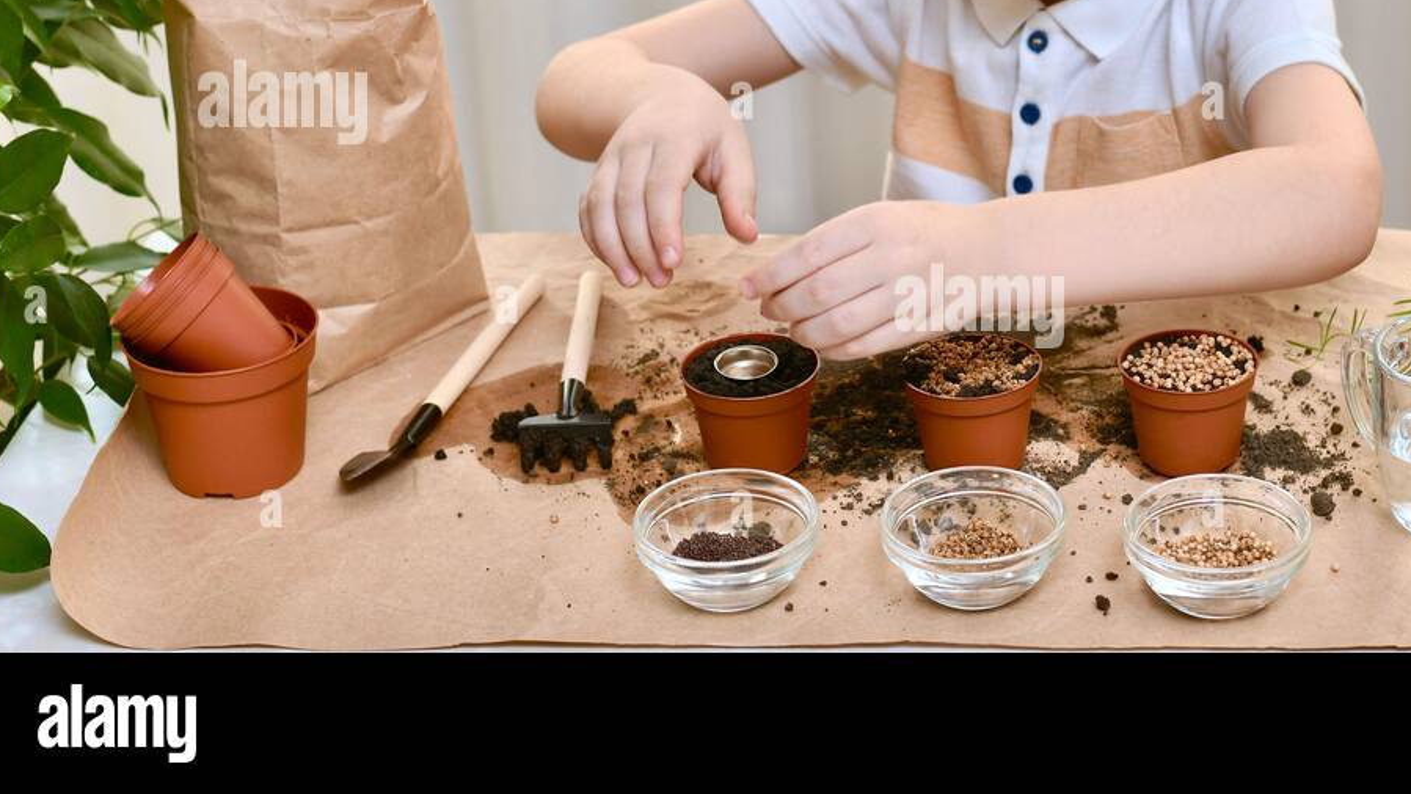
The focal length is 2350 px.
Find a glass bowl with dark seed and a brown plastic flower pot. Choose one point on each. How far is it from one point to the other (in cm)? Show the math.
Glass bowl with dark seed: pixel (727, 537), depth ≈ 102.6 cm
Brown plastic flower pot: pixel (236, 413), depth ≈ 109.4 cm
Gap in the image plane ≈ 24.2 cm
Depth gap = 109.4 − 102.6 = 6.8 cm
Straight-line distance = √(gap in the image plane² + depth gap²) = √(24.2² + 6.8²) = 25.1 cm
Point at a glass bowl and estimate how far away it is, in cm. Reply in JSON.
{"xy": [1212, 515], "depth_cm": 105.3}
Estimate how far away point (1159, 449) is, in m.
1.089
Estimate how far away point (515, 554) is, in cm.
105.0
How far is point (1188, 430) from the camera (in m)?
1.080
